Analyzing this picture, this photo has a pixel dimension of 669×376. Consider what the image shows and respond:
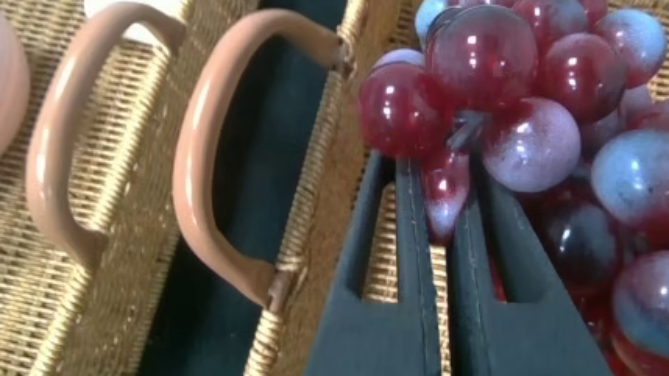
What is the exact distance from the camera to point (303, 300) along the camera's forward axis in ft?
0.734

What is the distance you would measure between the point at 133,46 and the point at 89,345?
0.191 meters

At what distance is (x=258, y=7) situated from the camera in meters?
0.335

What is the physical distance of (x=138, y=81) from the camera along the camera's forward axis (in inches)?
13.17

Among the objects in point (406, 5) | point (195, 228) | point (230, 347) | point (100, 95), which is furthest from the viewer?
point (100, 95)

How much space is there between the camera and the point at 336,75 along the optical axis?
229 mm

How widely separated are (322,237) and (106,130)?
175 millimetres

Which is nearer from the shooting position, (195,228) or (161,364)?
(195,228)

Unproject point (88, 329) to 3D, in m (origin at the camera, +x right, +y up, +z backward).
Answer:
(-0.111, -0.064, -0.245)

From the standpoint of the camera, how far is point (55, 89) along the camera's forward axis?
0.608 ft

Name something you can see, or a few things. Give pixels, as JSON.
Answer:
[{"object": "grapes", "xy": [549, 147]}]

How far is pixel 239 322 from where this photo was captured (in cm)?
28.1

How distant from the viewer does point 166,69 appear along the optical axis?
10.13 inches

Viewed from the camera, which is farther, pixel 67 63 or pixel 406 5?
pixel 406 5

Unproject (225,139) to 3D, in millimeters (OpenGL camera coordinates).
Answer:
(-65, 30, -315)

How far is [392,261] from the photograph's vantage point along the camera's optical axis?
266mm

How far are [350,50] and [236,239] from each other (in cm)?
12.8
